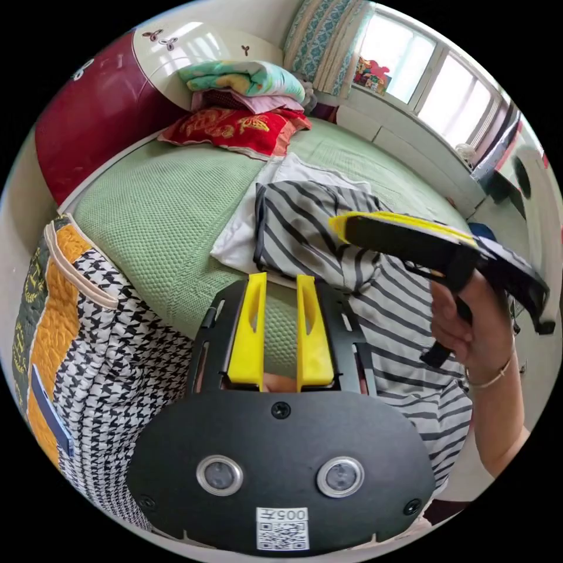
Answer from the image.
Query: need distance the spot at pixel (199,246) to the spot at pixel (158,238)
Measure in metres. Roughly is fine. Use a full sentence.
Result: The vector from the spot at pixel (199,246) to the spot at pixel (158,238) has a length of 0.08 meters.
Query: need distance the spot at pixel (172,166) to the spot at pixel (382,153)
Measure in metres. Roughly is fine. Use a full sentence.
Result: The vector from the spot at pixel (172,166) to the spot at pixel (382,153) has a length of 1.47 meters.
Query: need distance the spot at pixel (172,366) to the spot at pixel (184,249)
Measure in metres. Roughly is fine. Use a full sentence.
Result: The vector from the spot at pixel (172,366) to the spot at pixel (184,249) has a length of 0.33 meters.
